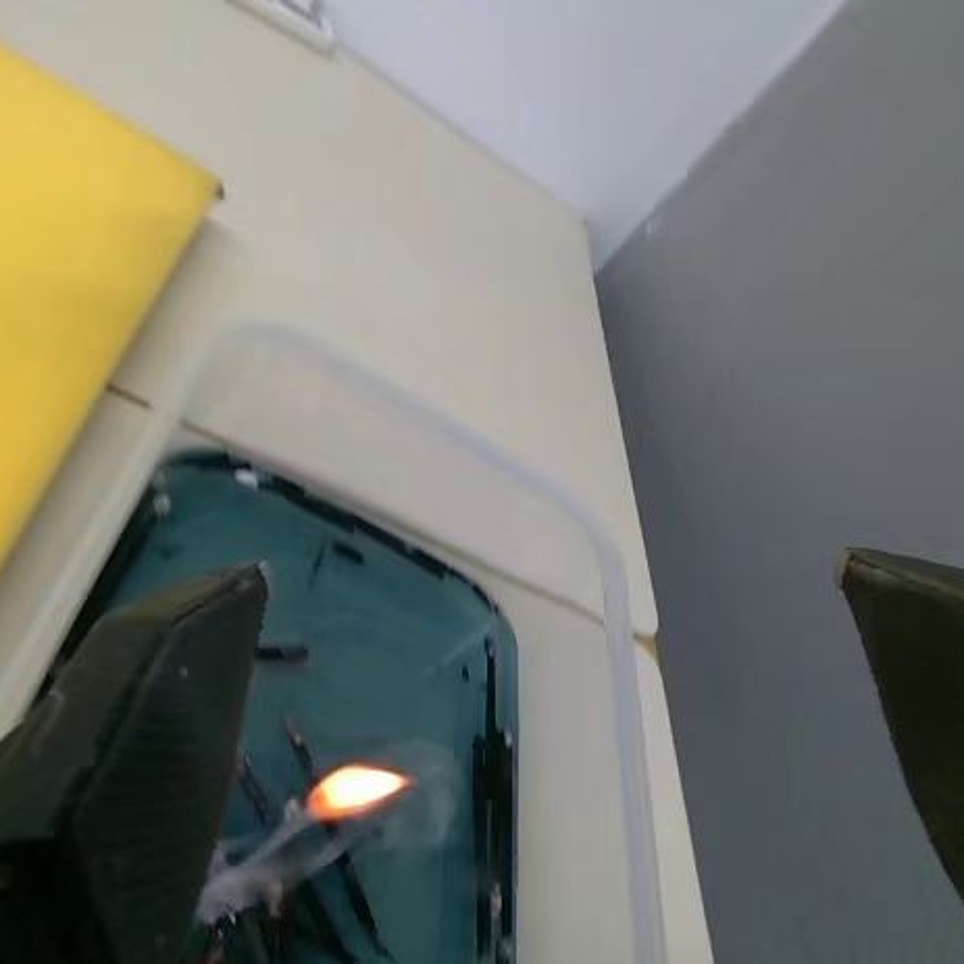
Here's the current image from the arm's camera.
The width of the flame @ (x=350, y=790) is 0.015 m.
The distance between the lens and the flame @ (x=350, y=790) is 0.247 m.
